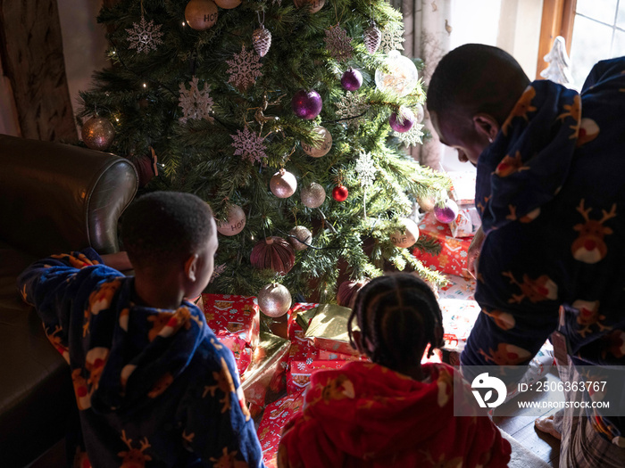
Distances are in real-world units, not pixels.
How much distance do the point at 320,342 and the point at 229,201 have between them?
0.56 meters

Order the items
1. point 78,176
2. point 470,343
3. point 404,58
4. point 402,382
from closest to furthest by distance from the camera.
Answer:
point 402,382 → point 470,343 → point 78,176 → point 404,58

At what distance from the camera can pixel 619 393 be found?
3.15 ft

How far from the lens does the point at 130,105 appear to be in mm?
1780

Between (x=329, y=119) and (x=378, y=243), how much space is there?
1.71ft

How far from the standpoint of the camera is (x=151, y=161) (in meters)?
1.82

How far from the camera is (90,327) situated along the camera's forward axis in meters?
0.92

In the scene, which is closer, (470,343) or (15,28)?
(470,343)

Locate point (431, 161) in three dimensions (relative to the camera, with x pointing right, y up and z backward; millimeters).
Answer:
(560, 340, -2504)

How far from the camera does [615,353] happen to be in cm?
92

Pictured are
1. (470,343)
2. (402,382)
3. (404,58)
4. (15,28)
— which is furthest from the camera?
(15,28)

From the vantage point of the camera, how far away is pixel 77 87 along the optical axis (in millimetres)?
2682

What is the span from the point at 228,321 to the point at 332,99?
2.83ft

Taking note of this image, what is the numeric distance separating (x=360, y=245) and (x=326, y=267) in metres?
0.16

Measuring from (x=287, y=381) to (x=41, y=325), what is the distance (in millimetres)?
811

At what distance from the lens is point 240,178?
1662 millimetres

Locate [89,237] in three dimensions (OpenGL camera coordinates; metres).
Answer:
(-0.60, -0.01, -1.44)

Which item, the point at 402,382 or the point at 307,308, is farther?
the point at 307,308

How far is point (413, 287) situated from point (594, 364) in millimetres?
399

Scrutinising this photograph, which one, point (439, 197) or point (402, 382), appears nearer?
point (402, 382)

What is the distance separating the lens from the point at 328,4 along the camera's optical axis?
171 cm

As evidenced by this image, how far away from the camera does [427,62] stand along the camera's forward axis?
2352mm

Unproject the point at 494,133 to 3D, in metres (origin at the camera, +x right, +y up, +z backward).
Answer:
(0.31, 0.17, -0.92)
